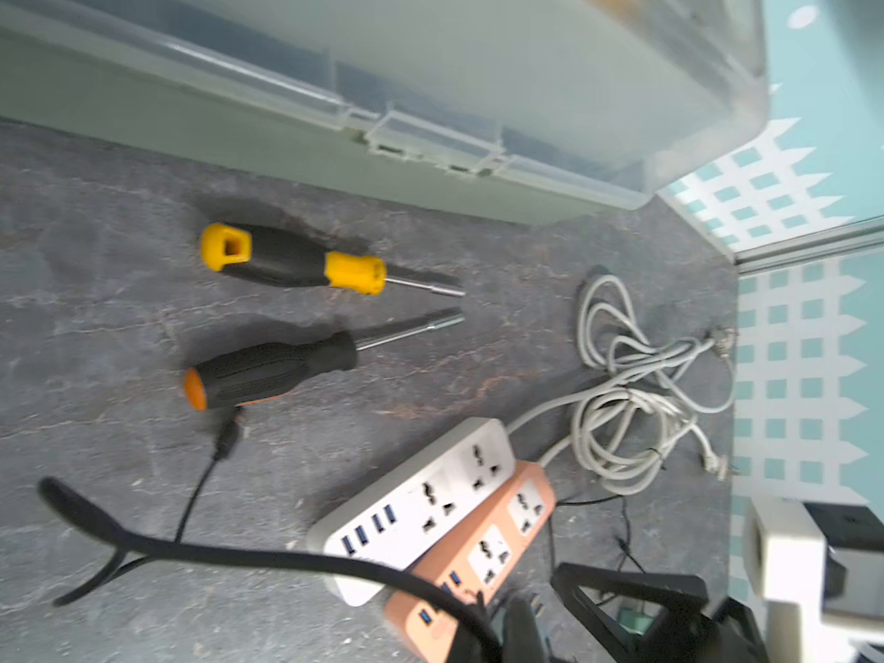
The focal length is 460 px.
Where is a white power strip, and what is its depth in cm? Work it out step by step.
Pixel: (384, 528)
Edges: (394, 470), (441, 537)
Span in pixels = sqrt((441 - 394)**2 + (537 - 470)**2) = 82 px
Physical span ~ 5.5 cm
Distance from the camera = focal length * physical span / span in pixels = 460 * 5.5 / 82 = 30.9 cm
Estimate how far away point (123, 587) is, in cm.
23.7
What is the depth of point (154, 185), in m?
0.253
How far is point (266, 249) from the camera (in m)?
0.261
